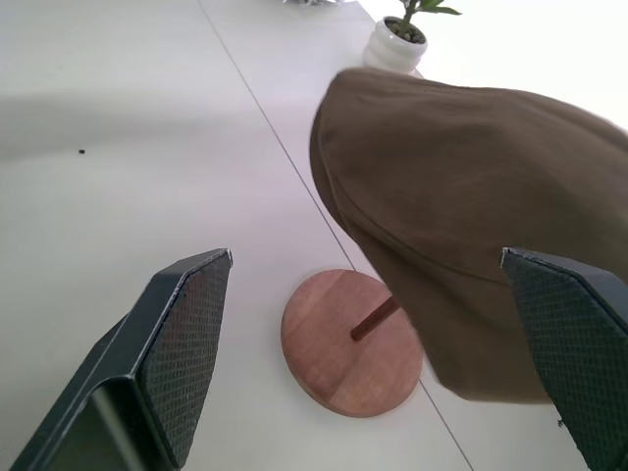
**camera to the spot at (219, 235) distance pls
I need it in cm. Round it.**
38 centimeters

**Is it the spot at (190, 364) or the spot at (257, 109) that's farther from the camera?**
the spot at (257, 109)

**Work out how far the spot at (216, 36) is from the camera's viewpoint. I need it in cm. Round it.**
57 centimeters

